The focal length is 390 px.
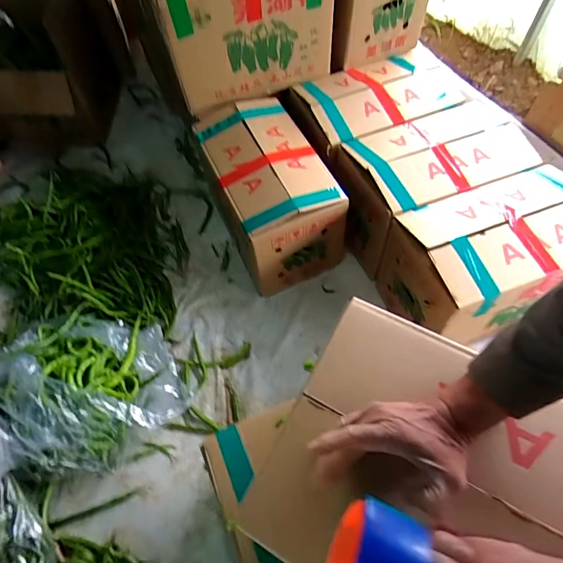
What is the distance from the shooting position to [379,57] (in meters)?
1.383

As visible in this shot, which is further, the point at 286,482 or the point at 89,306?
the point at 89,306

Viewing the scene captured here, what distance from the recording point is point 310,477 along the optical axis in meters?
0.396

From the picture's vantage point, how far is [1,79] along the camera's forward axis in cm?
138.0

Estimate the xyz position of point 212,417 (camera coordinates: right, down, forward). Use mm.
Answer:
(-203, 402, 1147)

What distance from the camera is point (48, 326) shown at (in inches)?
46.05

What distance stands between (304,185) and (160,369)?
674mm

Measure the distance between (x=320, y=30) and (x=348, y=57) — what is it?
13.3 centimetres

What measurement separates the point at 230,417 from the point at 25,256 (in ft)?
3.158

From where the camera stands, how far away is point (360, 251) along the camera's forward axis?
131.2cm

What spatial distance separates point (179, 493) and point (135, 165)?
1.426 metres

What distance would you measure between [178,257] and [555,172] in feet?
4.003

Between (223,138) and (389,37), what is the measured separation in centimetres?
69.9

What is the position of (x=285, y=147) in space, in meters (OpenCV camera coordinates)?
(0.011, -0.411, 1.187)

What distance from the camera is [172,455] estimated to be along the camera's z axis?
1083 millimetres

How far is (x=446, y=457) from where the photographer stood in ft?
1.201

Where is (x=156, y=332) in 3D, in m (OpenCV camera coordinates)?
(-0.392, 0.159, 1.216)

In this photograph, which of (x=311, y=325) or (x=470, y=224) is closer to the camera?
(x=470, y=224)

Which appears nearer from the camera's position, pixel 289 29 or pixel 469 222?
pixel 469 222

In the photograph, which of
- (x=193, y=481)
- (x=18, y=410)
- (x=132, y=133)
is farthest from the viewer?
(x=132, y=133)

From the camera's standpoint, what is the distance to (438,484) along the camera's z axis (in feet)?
1.142

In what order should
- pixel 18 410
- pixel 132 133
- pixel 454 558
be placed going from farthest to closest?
pixel 132 133 → pixel 18 410 → pixel 454 558

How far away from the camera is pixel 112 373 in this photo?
3.537ft
